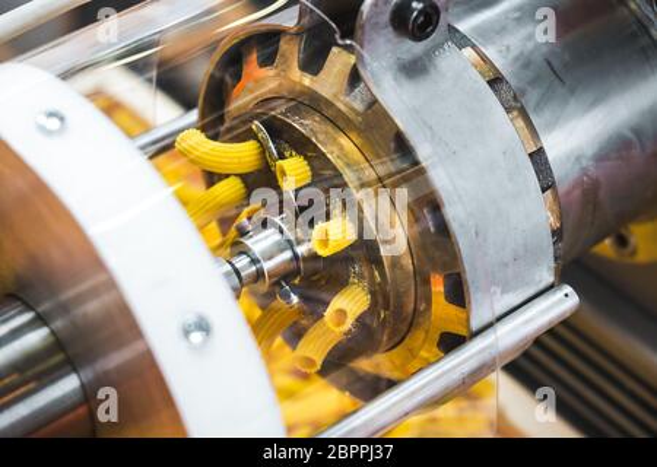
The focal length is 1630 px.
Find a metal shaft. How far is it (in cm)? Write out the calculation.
Pixel: (460, 367)
Edges: (323, 437), (577, 296)
Size in pixels = sqrt((577 - 323)**2 + (437 - 296)**2) = 291 px
Real size ~ 12.4 cm
Distance from the camera = focal length * real size / size in pixels = 1630 * 12.4 / 291 = 69.5 cm
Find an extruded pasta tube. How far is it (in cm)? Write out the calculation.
Pixel: (221, 153)
Edges: (175, 143), (264, 162)
Size in pixels = sqrt((264 - 175)**2 + (162 - 143)**2) = 91 px
Real size ~ 4.1 cm
Distance from the camera = focal length * real size / size in pixels = 1630 * 4.1 / 91 = 73.4 cm
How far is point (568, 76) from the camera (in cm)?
76.6
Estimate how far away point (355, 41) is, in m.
0.699
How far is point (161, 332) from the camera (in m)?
0.613
